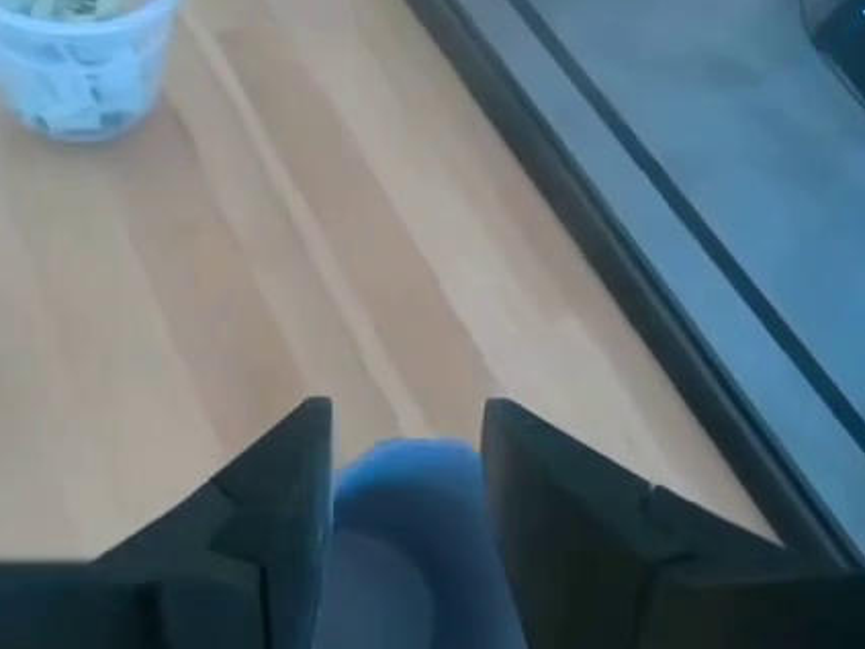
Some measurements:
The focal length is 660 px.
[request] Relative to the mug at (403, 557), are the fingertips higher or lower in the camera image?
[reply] higher
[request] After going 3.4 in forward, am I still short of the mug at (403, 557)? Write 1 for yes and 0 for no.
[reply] 1
